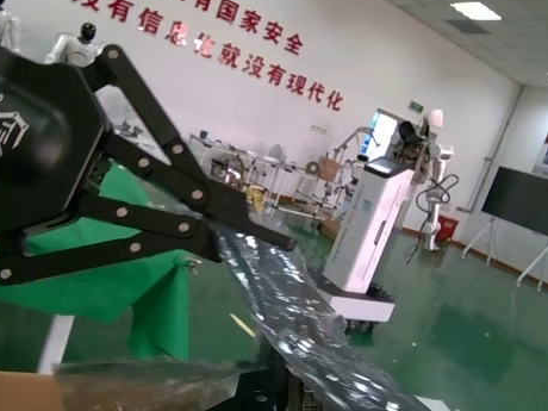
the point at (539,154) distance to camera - 678 cm
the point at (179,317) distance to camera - 99 cm
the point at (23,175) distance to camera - 17 cm
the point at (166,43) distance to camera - 530 cm
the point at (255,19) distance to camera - 557 cm
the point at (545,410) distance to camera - 289 cm
